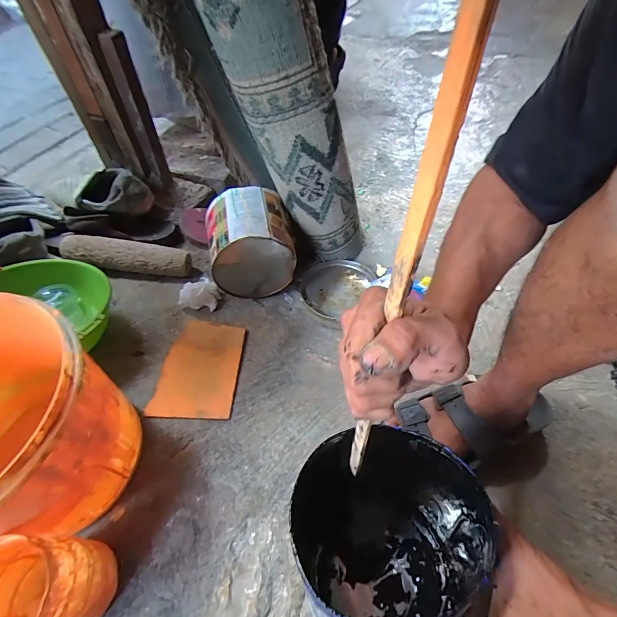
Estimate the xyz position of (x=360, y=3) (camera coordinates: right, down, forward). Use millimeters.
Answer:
(261, -1546, 1822)

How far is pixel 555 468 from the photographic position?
0.469 metres

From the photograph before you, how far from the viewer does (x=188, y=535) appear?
0.404m

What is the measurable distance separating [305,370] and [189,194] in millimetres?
512

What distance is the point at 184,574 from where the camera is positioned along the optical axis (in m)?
0.384

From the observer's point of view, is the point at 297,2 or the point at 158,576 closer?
the point at 158,576

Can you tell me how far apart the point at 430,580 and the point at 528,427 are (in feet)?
0.762

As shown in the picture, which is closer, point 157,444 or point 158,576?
point 158,576

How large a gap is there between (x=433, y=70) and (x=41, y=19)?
1.188 meters

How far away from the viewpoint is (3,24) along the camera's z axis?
177.5 cm

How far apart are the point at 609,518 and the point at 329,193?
1.931 ft

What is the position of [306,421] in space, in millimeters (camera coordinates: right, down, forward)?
(-2, 158, 506)

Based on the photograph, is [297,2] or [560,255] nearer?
[560,255]

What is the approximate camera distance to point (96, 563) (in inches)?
13.82

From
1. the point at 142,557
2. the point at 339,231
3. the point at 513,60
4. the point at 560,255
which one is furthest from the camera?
the point at 513,60

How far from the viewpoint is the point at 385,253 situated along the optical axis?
762mm

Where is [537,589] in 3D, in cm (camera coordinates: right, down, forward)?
(16.4, 20.1, 25.8)

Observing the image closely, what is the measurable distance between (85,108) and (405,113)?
883mm

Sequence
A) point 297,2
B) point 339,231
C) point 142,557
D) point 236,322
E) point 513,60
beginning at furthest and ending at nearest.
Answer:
point 513,60, point 339,231, point 236,322, point 297,2, point 142,557

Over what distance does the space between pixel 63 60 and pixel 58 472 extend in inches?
25.95

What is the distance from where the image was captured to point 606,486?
450mm

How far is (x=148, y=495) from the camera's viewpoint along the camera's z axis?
42.6cm

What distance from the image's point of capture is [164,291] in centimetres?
68.5
